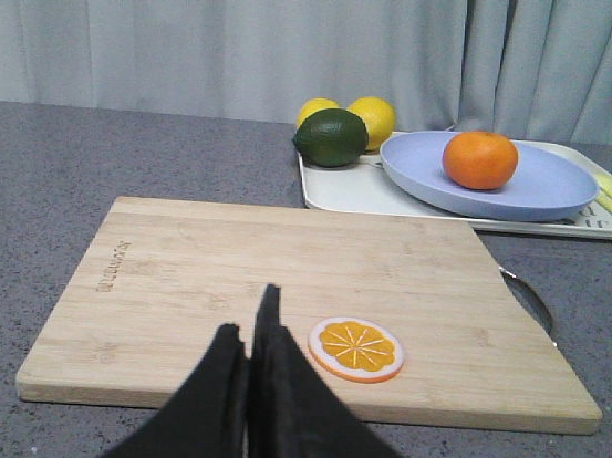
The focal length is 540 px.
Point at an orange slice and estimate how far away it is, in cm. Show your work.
Location: (352, 347)
Opposite edges: (309, 336), (402, 363)
Apparent span = √((402 - 309)² + (363 - 336)²) = 97 px
Real span ≈ 5.8 cm
Depth = focal length · real span / apparent span = 540 · 5.8 / 97 = 32.3 cm
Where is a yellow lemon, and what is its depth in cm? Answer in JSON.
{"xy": [376, 113], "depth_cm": 66.9}
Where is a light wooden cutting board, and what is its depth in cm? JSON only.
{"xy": [170, 270], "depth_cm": 40.0}
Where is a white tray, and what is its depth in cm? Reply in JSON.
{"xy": [360, 187], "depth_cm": 60.0}
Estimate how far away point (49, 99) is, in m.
0.782
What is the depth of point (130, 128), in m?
0.725
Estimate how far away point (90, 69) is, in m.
0.761
